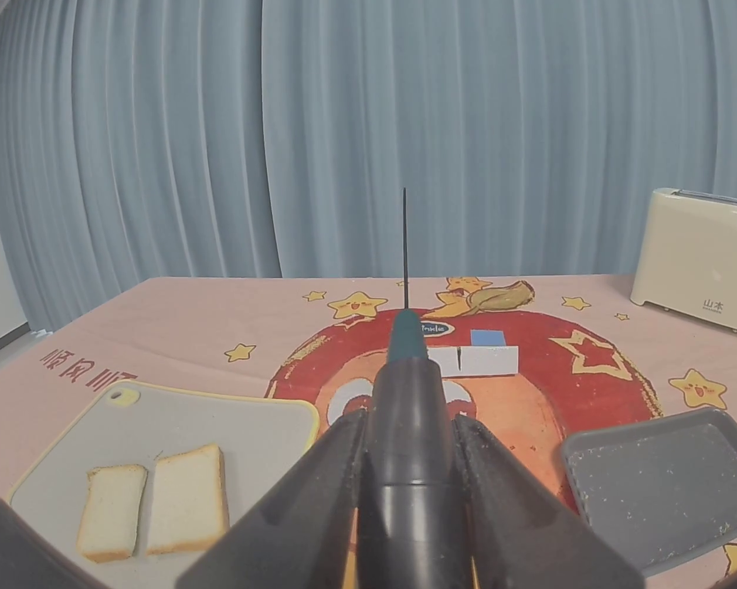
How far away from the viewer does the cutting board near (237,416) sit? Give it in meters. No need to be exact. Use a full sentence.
The z-distance from the camera to the cutting board near (237,416) is 0.26 m.
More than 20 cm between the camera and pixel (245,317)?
yes
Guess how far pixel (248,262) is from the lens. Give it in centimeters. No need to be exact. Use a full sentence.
The estimated depth of pixel (248,262) from the camera is 115 cm.
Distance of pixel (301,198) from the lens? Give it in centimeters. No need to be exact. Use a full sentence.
From the viewpoint of this photo, pixel (301,198) is 101 cm away.
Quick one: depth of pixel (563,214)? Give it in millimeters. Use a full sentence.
Looking through the camera, pixel (563,214) is about 848 mm away.
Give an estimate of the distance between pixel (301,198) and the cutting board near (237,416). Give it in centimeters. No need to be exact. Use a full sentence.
The distance separating pixel (301,198) and the cutting board near (237,416) is roughly 87 cm.
